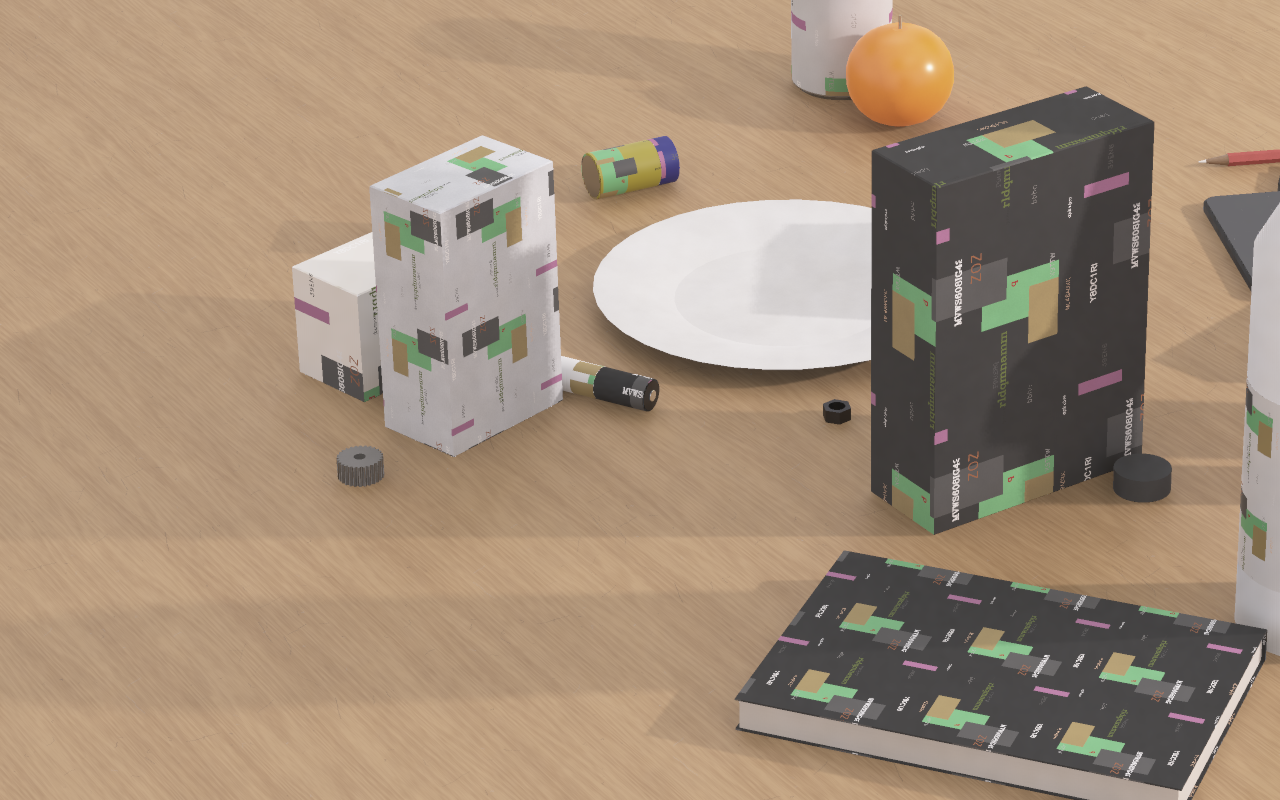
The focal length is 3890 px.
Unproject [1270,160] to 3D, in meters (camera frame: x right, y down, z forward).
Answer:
(0.442, -0.168, 2.729)

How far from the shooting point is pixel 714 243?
2624 mm

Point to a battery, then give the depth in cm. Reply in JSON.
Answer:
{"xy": [630, 167], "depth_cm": 269.9}

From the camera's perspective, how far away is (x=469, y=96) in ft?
9.432

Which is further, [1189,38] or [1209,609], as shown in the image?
[1189,38]

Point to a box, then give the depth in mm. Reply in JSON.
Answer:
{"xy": [467, 294], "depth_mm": 2349}

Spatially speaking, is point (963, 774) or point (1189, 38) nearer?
point (963, 774)

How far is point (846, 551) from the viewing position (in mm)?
2234

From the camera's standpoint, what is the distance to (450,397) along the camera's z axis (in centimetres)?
236.6

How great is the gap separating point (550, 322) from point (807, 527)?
229mm

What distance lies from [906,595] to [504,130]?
743mm

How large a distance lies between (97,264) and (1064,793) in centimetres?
89.2

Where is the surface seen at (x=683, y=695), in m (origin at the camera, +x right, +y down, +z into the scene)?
(0.024, 0.162, 2.140)

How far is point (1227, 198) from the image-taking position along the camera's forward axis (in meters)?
2.665

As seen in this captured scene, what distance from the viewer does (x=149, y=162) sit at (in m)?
2.786

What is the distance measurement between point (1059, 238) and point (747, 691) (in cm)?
34.3

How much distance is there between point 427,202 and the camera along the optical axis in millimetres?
2321

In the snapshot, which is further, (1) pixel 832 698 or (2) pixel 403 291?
(2) pixel 403 291

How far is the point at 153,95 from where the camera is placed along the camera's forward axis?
9.490 feet
